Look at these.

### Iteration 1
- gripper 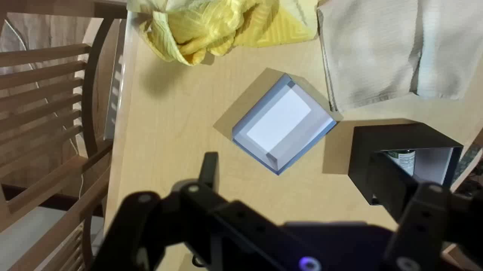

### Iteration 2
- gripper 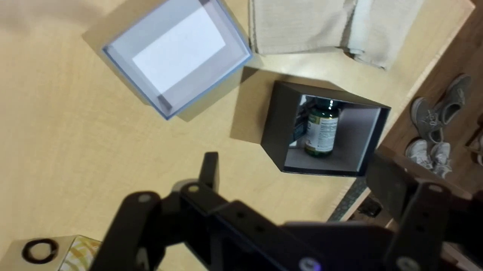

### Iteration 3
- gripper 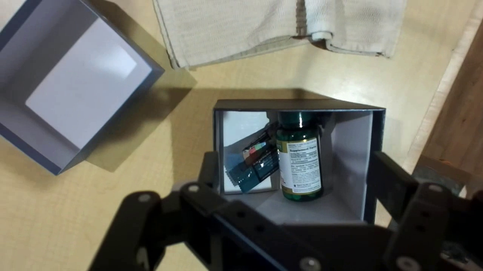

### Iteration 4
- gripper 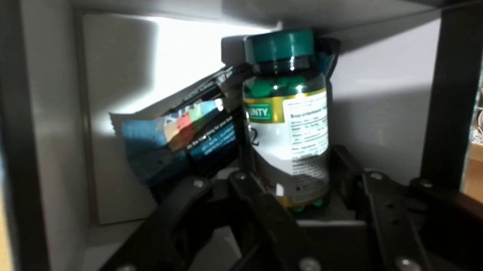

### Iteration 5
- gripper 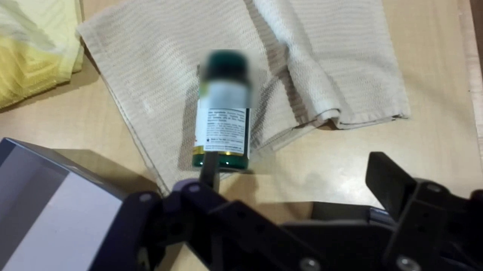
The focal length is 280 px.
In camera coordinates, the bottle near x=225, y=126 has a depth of 0.24 m.
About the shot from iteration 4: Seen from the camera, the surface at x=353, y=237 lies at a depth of 0.09 m.
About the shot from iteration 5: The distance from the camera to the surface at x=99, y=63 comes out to 0.28 m.
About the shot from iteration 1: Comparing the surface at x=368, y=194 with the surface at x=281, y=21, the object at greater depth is the surface at x=368, y=194.
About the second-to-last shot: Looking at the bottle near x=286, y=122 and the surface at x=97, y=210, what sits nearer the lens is the bottle near x=286, y=122.
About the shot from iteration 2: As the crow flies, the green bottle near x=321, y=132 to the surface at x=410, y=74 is 0.23 m.
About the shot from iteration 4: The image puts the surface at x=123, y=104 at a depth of 0.18 m.
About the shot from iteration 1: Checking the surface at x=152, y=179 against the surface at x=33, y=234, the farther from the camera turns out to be the surface at x=33, y=234.
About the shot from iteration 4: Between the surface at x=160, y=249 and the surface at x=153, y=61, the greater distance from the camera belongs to the surface at x=153, y=61.
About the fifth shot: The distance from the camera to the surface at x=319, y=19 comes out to 0.31 m.
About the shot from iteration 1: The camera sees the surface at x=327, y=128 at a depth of 0.53 m.
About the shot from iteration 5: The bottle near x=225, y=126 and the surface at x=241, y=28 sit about 0.13 m from each other.
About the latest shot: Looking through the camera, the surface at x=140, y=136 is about 0.28 m away.
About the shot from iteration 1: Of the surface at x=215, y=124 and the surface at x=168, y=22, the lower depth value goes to the surface at x=168, y=22.
